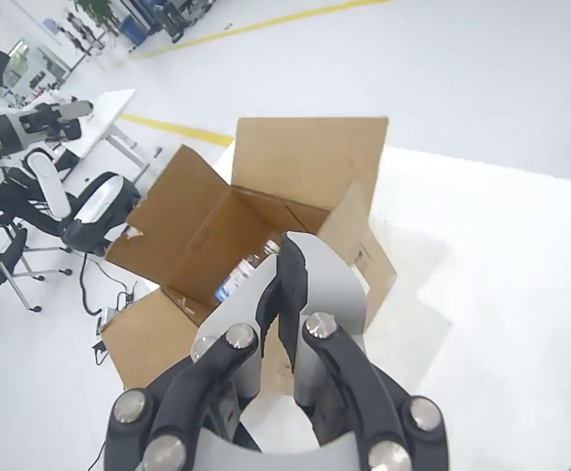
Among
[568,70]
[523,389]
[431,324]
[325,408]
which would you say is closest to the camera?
[325,408]

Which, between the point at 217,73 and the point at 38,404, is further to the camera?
the point at 217,73

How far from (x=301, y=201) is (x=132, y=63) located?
18.965 ft

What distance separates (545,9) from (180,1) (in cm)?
450.3

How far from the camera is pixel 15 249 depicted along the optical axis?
7.459 ft

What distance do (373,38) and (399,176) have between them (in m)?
1.956

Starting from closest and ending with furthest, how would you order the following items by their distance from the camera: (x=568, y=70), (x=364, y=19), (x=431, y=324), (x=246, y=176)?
(x=431, y=324), (x=246, y=176), (x=568, y=70), (x=364, y=19)

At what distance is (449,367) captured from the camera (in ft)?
1.232

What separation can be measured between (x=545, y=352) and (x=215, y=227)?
535mm

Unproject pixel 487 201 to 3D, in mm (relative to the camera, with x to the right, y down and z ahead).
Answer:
(314, -53, 458)

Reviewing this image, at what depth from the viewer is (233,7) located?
4.039 m

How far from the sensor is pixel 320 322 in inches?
3.36

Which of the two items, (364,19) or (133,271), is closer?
(133,271)

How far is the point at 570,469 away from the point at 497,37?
6.318 feet

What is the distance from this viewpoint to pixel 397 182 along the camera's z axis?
1.874 ft

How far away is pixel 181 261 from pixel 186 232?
57mm

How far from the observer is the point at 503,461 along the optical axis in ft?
0.978

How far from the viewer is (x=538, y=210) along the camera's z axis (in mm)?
413

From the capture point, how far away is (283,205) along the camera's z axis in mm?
499

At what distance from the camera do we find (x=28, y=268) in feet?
8.324

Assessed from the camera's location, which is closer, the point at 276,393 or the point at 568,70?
the point at 276,393

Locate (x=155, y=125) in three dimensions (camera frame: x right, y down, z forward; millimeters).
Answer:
(-1407, -1167, 3220)

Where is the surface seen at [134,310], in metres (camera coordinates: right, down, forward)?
(-0.256, 0.126, 0.488)
